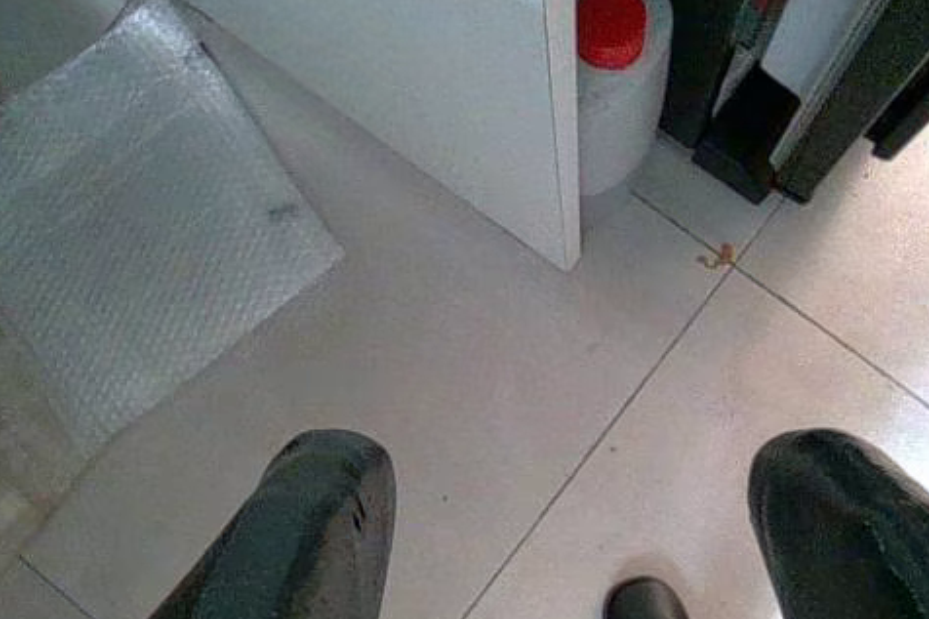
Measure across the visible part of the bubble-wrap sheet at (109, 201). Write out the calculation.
Real size ≈ 29.3 cm
Edge pixels: (31, 87), (216, 355)
Apparent size = √((216 - 31)² + (355 - 87)²) = 326 px
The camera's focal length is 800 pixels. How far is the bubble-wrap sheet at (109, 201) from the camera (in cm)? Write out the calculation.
Distance from the camera = focal length × real size / apparent size = 800 × 29.3 / 326 = 71.9 cm
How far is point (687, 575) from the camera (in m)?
0.644
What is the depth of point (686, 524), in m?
0.647
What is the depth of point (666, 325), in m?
0.658
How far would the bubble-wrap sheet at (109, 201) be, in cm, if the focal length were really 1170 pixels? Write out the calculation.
Distance from the camera = focal length × real size / apparent size = 1170 × 29.3 / 326 = 105.2 cm
